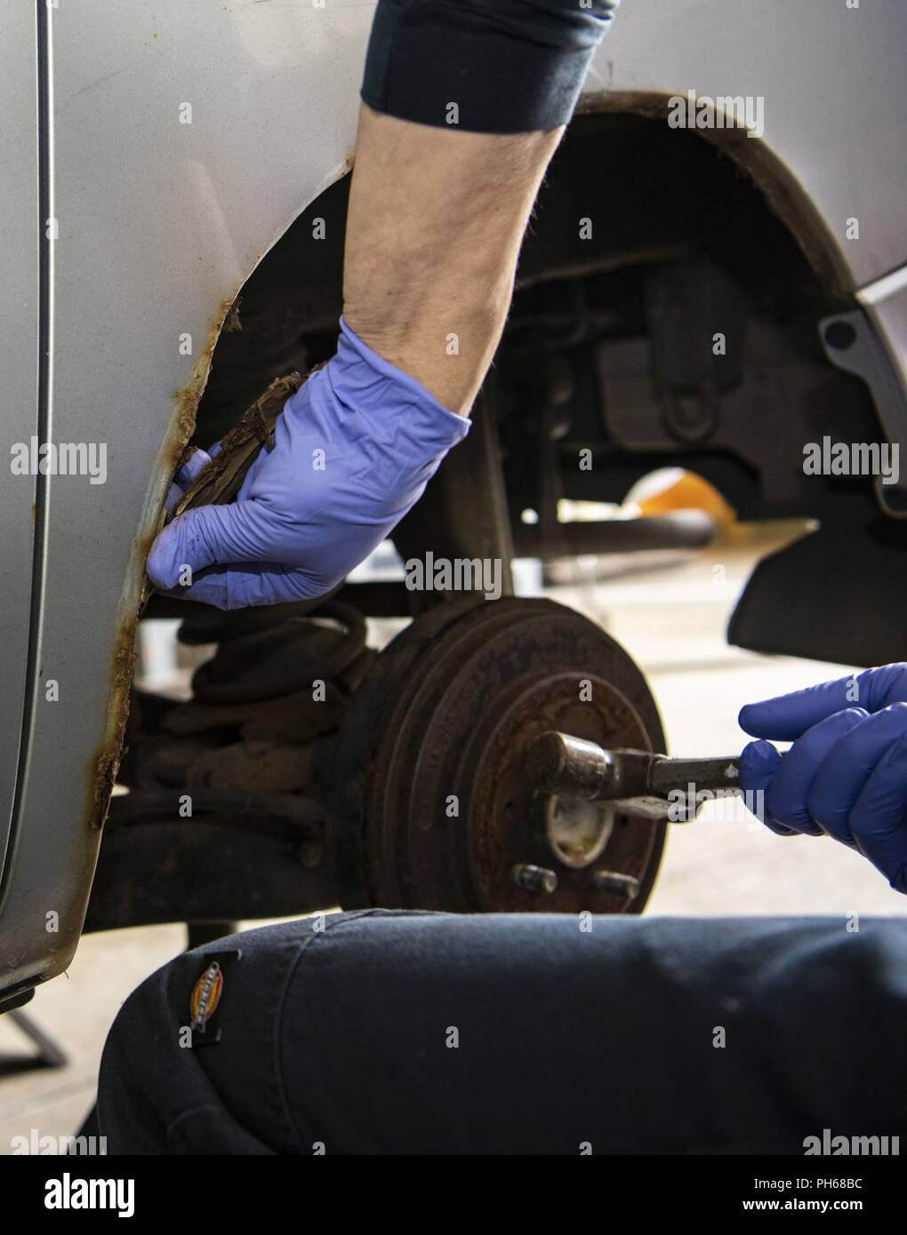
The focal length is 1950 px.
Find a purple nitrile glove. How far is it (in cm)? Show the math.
Position in the image: (313, 488)
Endpoints: (184, 597), (424, 389)
Apparent span = sqrt((424 - 184)^2 + (597 - 389)^2) = 318 px
Physical span ≈ 18.7 cm
Depth = focal length * physical span / apparent span = 1950 * 18.7 / 318 = 114.7 cm
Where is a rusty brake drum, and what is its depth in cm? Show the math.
Position in the image: (473, 766)
Endpoints: (402, 906), (582, 617)
Apparent span = sqrt((582 - 402)^2 + (906 - 617)^2) = 340 px
Physical span ≈ 25.4 cm
Depth = focal length * physical span / apparent span = 1950 * 25.4 / 340 = 145.7 cm
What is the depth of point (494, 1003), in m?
0.963
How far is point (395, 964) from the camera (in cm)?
99.0
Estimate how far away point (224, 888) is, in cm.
154.0
